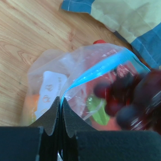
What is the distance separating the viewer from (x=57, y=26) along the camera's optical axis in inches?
14.53

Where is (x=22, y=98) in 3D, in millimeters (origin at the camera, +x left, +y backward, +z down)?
(131, -311, 40)

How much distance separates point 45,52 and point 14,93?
121 mm

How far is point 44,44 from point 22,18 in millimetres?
77

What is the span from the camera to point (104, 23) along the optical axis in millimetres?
407

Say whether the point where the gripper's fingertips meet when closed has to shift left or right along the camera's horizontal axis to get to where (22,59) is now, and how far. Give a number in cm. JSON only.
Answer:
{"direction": "left", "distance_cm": 11.0}

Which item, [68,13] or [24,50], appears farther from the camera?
[68,13]

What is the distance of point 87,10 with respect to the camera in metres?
0.360

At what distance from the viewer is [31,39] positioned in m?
0.327

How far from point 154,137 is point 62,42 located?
0.366m

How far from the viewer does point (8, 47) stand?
0.295 metres

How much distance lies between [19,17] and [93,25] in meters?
0.221

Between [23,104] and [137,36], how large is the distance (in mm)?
387

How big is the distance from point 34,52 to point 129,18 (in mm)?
274

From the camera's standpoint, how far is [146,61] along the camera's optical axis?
0.524 metres

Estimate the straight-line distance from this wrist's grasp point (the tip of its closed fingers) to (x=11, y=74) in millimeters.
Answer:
201

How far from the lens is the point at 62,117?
0.095m

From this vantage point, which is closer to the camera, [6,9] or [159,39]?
[6,9]

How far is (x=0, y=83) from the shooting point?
284mm

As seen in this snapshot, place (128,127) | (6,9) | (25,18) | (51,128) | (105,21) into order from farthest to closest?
(105,21) → (25,18) → (6,9) → (128,127) → (51,128)

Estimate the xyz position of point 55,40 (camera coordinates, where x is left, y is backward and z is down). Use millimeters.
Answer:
(64, -365, -101)

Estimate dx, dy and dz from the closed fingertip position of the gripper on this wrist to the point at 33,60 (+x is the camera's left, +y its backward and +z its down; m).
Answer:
(0.090, -0.181, -0.067)

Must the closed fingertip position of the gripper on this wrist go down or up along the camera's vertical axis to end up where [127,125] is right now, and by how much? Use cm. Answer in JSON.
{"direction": "down", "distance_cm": 1.9}

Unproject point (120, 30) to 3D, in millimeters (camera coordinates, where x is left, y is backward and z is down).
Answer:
(-119, -453, -149)

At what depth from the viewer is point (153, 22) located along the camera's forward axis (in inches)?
16.79

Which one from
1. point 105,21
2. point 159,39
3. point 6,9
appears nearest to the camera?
point 6,9

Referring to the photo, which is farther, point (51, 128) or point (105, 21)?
point (105, 21)
